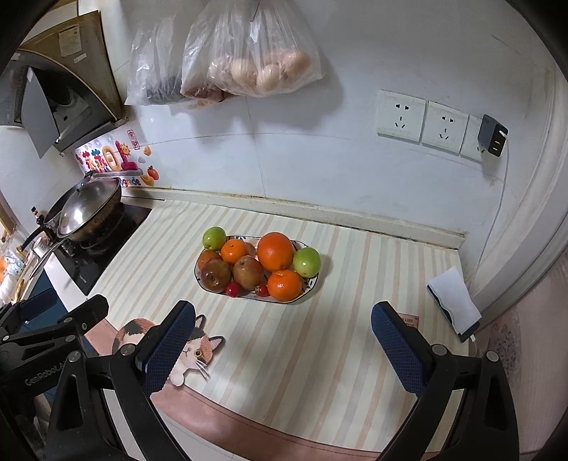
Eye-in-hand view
please estimate depth for pixel (438, 181)
Give it in cm. No need to be exact. Number only. 36
Where in the image do you see the white cloth, and how far from the camera (in cm)? If it isn't there, say NOT_FOUND. (452, 301), 35 centimeters
